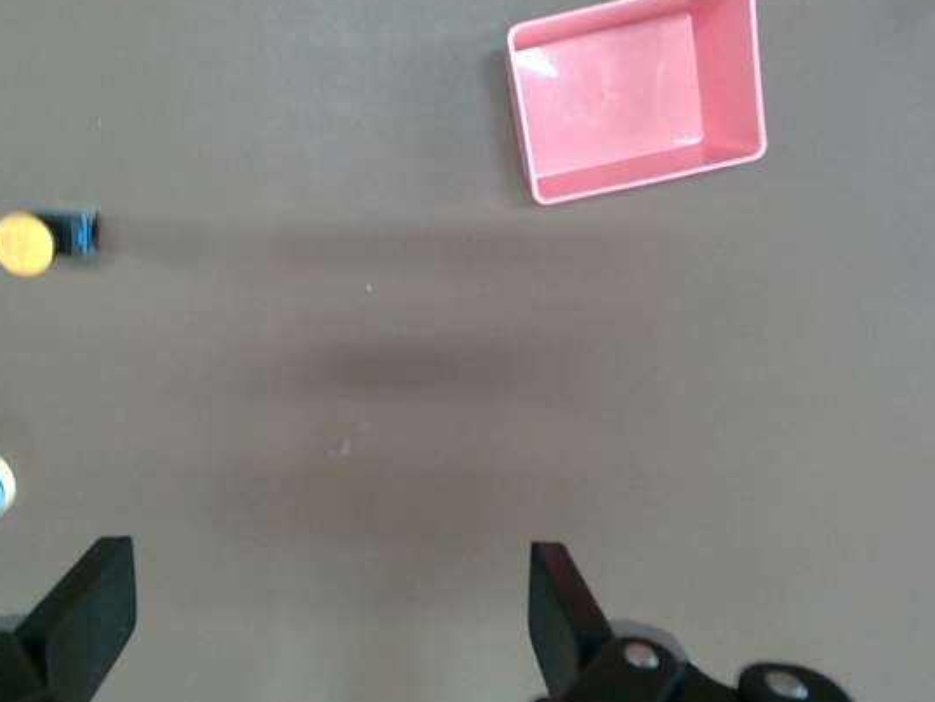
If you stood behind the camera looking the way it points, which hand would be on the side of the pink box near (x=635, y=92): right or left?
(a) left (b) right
(b)
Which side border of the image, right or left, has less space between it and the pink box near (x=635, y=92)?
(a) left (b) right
(b)
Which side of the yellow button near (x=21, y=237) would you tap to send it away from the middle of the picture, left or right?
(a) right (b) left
(a)
